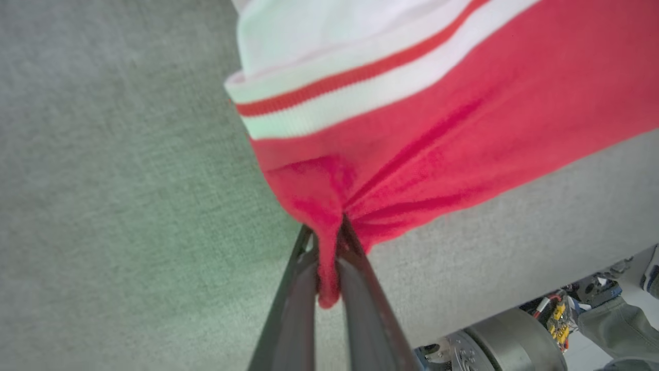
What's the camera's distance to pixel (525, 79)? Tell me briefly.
I'd say 9.5cm.
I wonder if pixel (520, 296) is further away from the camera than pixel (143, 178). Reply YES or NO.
YES.
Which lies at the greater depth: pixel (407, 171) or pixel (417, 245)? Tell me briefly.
Pixel (417, 245) is deeper.
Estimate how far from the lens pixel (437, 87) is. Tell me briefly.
It's about 8.8cm away.
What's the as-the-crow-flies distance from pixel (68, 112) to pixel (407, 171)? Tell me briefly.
They're about 12.5cm apart.
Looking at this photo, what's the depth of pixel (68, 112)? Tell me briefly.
The camera is 8.4cm from pixel (68, 112).
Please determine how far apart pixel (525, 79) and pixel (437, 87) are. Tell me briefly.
Estimated: 4.0cm.
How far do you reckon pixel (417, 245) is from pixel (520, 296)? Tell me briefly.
The distance is about 9.8cm.
